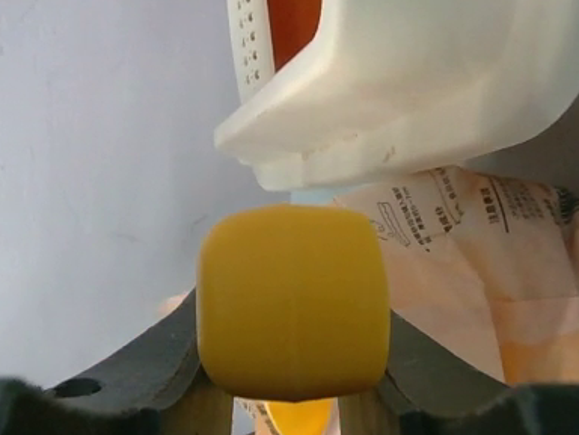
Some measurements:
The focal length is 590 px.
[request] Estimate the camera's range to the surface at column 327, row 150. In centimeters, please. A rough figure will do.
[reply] 34 centimeters.
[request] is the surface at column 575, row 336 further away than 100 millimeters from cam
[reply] yep
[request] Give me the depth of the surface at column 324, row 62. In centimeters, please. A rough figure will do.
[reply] About 19 centimeters from the camera.
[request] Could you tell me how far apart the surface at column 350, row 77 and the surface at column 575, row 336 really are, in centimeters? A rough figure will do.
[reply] Around 14 centimeters, point to point.
